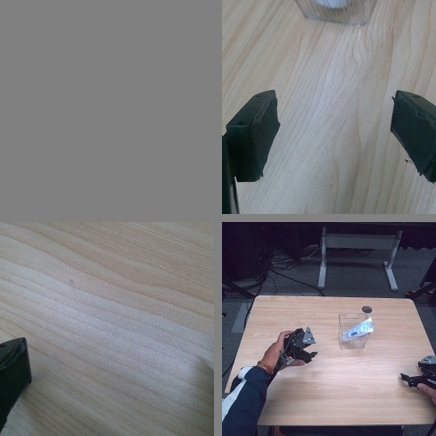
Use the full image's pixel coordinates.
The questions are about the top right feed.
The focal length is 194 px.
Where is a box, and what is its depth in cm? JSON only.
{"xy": [337, 11], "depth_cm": 19.8}
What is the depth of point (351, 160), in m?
0.169
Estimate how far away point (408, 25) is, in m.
0.193
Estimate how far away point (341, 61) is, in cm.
20.3
